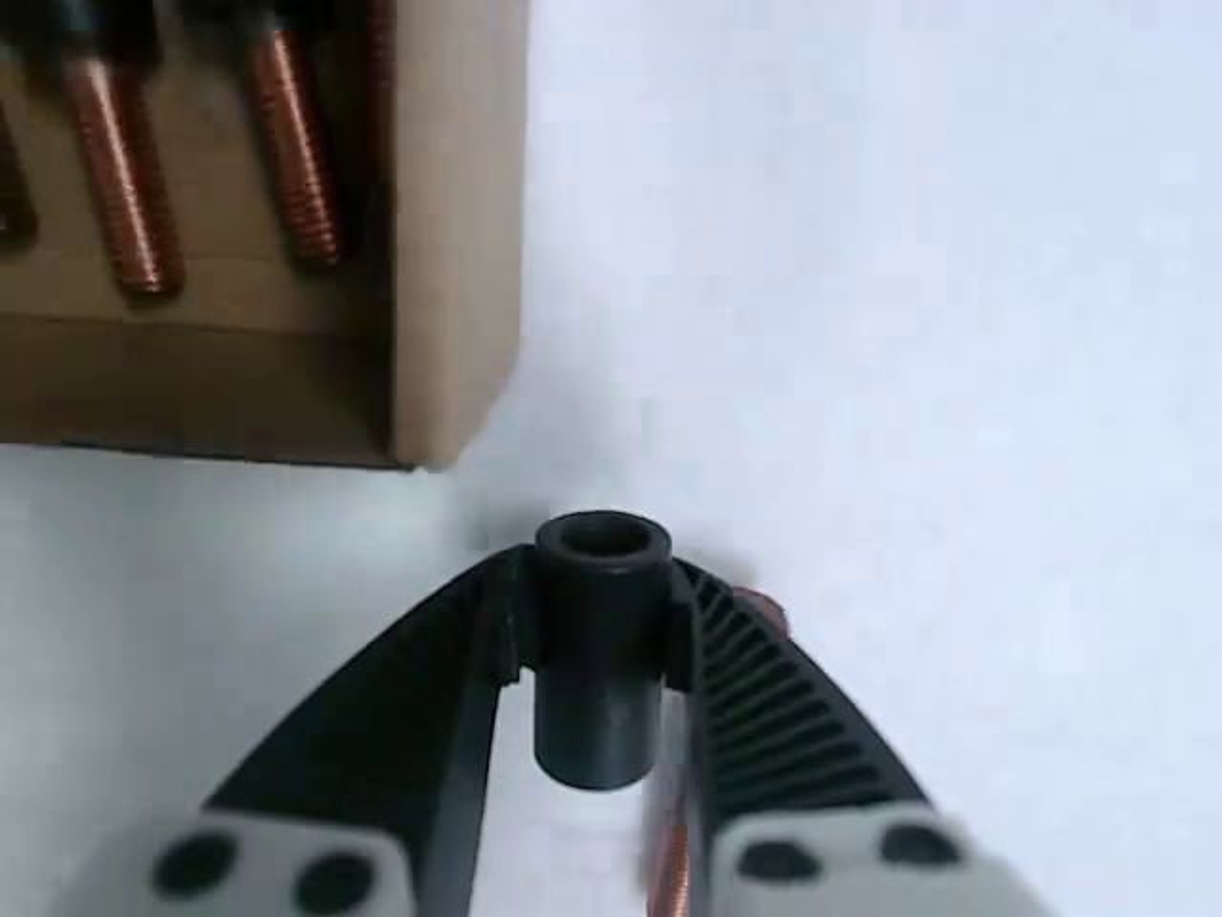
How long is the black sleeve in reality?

4.2 cm

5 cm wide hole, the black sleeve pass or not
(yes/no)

yes

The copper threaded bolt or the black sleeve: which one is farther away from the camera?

the copper threaded bolt

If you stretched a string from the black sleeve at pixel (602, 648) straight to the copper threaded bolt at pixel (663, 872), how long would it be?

7.1 cm

